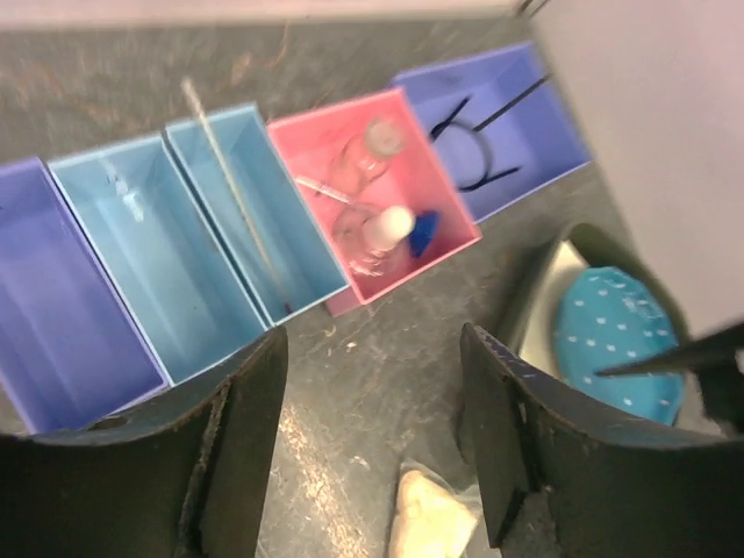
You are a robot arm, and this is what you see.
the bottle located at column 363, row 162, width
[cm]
About 4.4 centimeters.
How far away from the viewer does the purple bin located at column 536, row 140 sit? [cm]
The depth is 59.8 centimeters.
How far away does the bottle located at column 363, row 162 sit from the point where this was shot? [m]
About 0.421 meters from the camera.
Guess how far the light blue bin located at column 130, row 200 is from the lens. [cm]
37.5 centimeters, roughly.
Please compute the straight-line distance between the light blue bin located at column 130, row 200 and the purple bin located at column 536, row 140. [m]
Around 0.484 meters, point to point.
